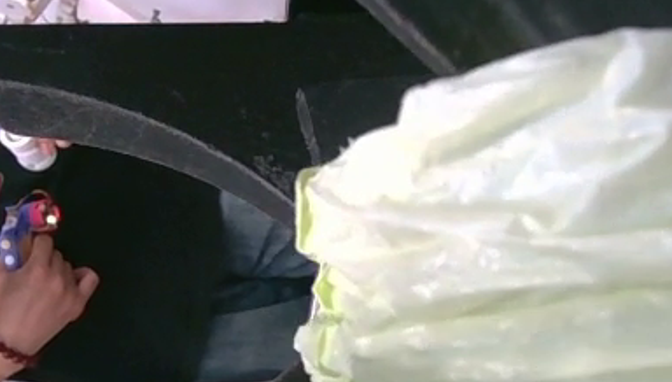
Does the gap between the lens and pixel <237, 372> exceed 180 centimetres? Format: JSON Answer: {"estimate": false}
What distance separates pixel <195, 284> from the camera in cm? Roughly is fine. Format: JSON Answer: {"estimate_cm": 109}
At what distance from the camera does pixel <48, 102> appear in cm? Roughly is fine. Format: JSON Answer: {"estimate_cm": 12}
